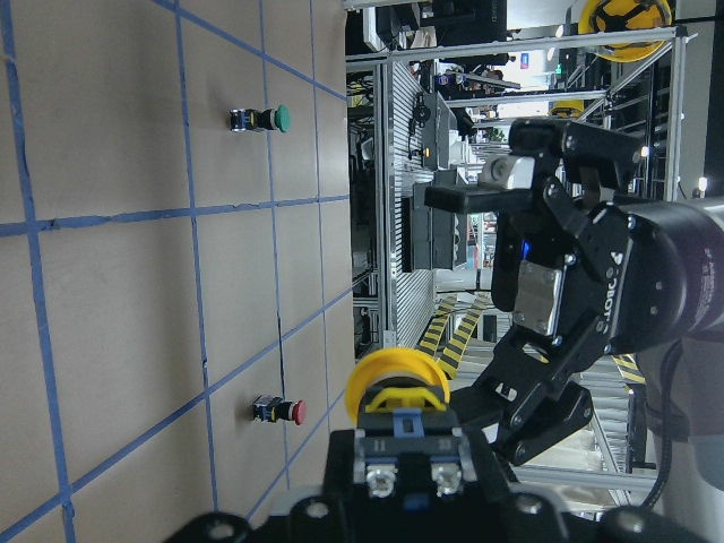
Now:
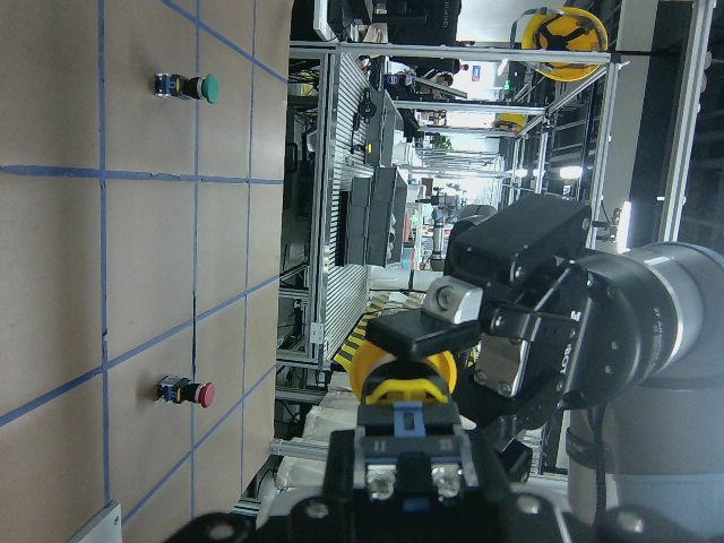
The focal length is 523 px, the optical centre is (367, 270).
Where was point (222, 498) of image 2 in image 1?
hidden
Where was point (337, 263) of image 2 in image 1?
[404, 269]
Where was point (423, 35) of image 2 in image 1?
[472, 33]
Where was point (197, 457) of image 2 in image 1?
[291, 472]
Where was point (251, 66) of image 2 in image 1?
[313, 89]
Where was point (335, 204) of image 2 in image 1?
[398, 211]
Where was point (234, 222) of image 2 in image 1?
[308, 241]
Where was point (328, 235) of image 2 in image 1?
[394, 243]
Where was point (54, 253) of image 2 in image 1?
[158, 291]
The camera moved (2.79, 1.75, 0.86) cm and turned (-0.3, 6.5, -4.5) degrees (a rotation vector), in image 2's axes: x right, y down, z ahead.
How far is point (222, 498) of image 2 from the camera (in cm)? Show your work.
Match in image 1: hidden, so can't triangulate
Depth by eye ≈ 111.4 cm
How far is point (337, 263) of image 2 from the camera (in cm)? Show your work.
Match in image 1: (404, 269)
Lens distortion: small
Corrected for the turn = (404, 269) rotated by (0.3, -6.5, 4.5) degrees = (345, 267)
Parallax in x = 345 - 337 = 8 px, too small to triangulate
Depth by eye ≈ 208.1 cm
